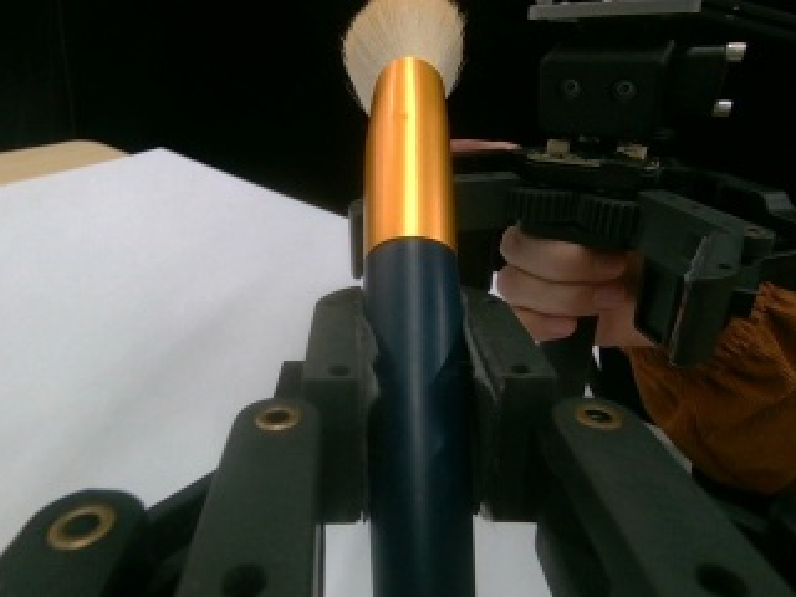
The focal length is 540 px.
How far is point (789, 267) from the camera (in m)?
0.15
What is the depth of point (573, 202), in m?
0.20
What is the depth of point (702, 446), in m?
0.28
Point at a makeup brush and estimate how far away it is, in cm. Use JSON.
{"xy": [401, 48], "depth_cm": 10.6}
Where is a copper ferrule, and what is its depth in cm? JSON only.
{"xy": [409, 185], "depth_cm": 9.0}
